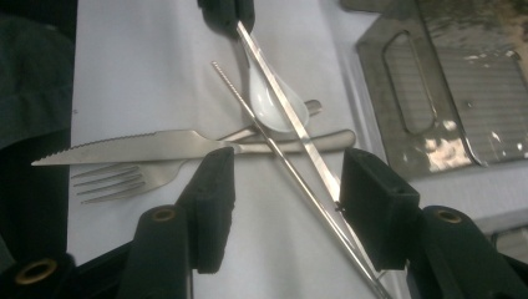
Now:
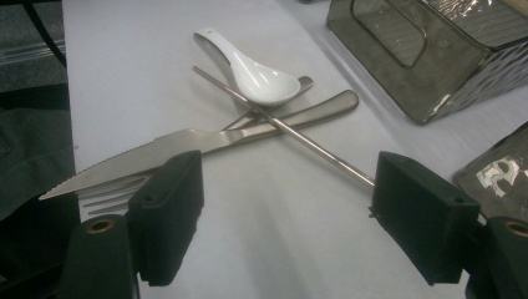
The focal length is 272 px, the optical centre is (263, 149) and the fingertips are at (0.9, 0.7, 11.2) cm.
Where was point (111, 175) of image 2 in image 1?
[107, 157]
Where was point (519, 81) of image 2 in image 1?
[493, 169]
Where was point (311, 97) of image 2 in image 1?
[314, 125]
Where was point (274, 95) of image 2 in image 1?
[279, 122]
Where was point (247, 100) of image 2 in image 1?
[253, 115]
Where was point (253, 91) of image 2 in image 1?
[262, 107]
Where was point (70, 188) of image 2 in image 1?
[64, 161]
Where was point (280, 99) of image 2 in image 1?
[282, 129]
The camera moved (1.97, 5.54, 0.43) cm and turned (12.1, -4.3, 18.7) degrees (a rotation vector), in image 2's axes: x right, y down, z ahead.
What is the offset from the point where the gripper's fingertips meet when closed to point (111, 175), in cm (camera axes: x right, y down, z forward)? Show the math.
Same point in image 1: (107, 157)
Lens distortion: small
Corrected for the turn = (107, 157) rotated by (-12.1, 4.3, -18.7) degrees = (146, 261)
Shift in y = 261 - 175 = 86 px
Pixels from centre = 261 - 149 = 112 px
Depth = (focal length × move down - pixels from centre × move ahead) / shift = (272 × 5.54 - 112 × 0.43) / 86 = (1506.88 - 48.16) / 86 = 1458.72 / 86 = 17.0 cm
Right of the camera = (x - centre x) × depth / focal length = (111 - 263) × 17.0 / 272 = -9.5 cm
Down from the camera = (y - centre y) × depth / focal length = (175 - 149) × 17.0 / 272 = 1.6 cm
Offset = (right, down, depth) - fingertips = (-9.5, 1.6, 17.0) - (0.9, 0.7, 11.2) = (-10.4, 0.9, 5.8) cm
If I closed now, would that point be between the fingertips? no
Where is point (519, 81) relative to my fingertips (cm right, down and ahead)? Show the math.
Same point in image 1: (493, 169)
Lens distortion: small
Corrected for the turn = (493, 169) rotated by (-12.1, 4.3, -18.7) degrees = (536, 145)
Shift in y = 145 - 81 = 64 px
Pixels from centre = 145 - 149 = -4 px
Depth = (focal length × move down - pixels from centre × move ahead) / shift = (272 × 5.54 - (-4) × 0.43) / 64 = (1506.88 - (-1.72)) / 64 = 1508.6 / 64 = 23.6 cm
Right of the camera ≈ 22.5 cm
Down from the camera ≈ -6.0 cm
Offset = (right, down, depth) - fingertips = (22.5, -6.0, 23.6) - (0.9, 0.7, 11.2) = (21.6, -6.7, 12.4) cm
If I closed now, would that point be between the fingertips? no
